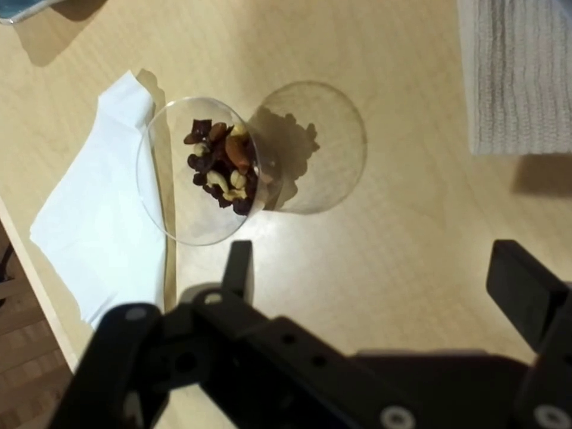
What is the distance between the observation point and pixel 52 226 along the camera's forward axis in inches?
15.65

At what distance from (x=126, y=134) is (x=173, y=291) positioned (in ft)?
0.433

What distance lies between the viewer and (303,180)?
30.8 centimetres

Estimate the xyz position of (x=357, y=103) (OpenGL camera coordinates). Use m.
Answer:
(0.047, 0.073, -0.287)

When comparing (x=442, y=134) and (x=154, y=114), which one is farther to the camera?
(x=154, y=114)

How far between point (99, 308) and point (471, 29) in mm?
353

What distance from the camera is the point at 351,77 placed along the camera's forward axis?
28.7cm

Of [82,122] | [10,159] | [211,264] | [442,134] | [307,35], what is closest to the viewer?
[442,134]

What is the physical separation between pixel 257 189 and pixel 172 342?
0.600ft

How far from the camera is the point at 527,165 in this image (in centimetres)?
24.9

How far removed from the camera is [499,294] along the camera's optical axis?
153mm

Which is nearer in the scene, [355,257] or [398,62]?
[398,62]

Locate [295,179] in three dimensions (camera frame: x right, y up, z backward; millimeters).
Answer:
(7, 25, -310)

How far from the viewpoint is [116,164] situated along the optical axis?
36.0 centimetres

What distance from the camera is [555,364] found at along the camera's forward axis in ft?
0.271

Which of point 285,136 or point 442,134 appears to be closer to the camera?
point 442,134

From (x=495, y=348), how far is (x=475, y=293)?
1.39 inches

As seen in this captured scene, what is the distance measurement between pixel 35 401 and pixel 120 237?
0.310 metres

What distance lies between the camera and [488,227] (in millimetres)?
261

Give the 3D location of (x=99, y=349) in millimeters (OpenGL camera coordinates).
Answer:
(-40, -29, -95)

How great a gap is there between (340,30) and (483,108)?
0.107 metres

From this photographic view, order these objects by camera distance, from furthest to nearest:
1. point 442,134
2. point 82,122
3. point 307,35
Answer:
1. point 82,122
2. point 307,35
3. point 442,134

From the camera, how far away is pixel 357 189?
0.960 ft
